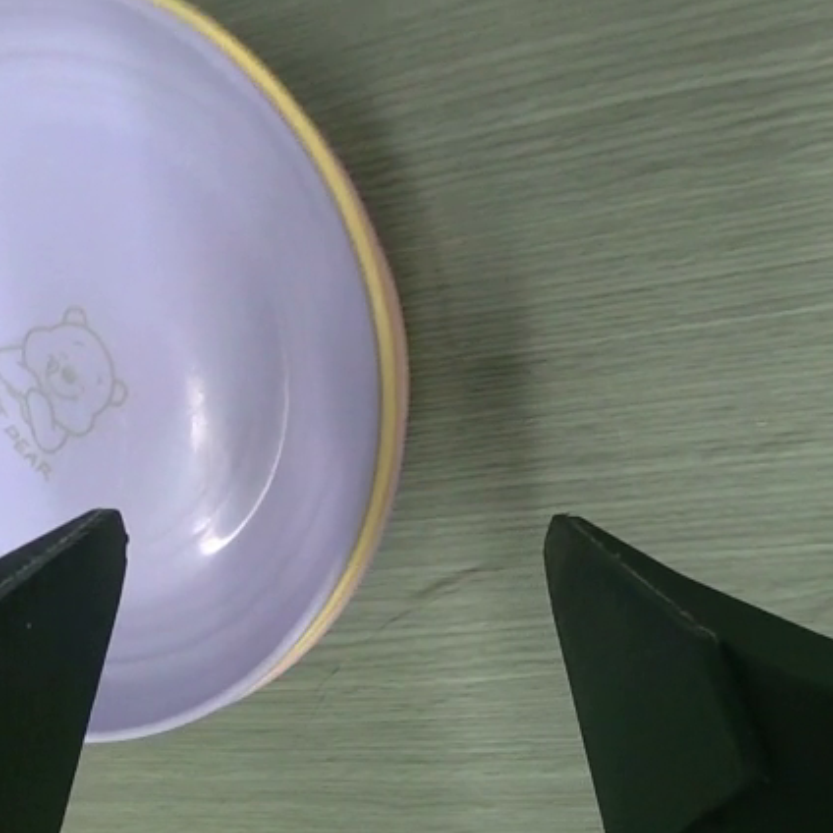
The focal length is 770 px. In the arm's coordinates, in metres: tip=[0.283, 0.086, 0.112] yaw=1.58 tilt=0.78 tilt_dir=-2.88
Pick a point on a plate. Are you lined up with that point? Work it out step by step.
Plate: pixel (52, 268)
Where the gripper would land if lowered straight down: (377, 489)
Offset right in the image ≈ -0.099 m
Offset up in the image ≈ 0.058 m
Image right, in the arm's axes = (cos(yaw), sin(yaw)) = (cos(1.58), sin(1.58)) = (-0.009, 1.000)
Image up, in the arm's axes = (-sin(yaw), cos(yaw)) = (-1.000, -0.009)
Move = offset right × image right + offset up × image up = -0.099 × (-0.009, 1.000) + 0.058 × (-1.000, -0.009) = (-0.057, -0.100) m
Target = tip + move = (0.283, 0.086) + (-0.057, -0.100) = (0.226, -0.014) m
Length of the move = √((-0.057)² + (-0.100)²) = 0.115 m
Lined up (within 0.02 m)? 0.115 ≥ 0.02, so no
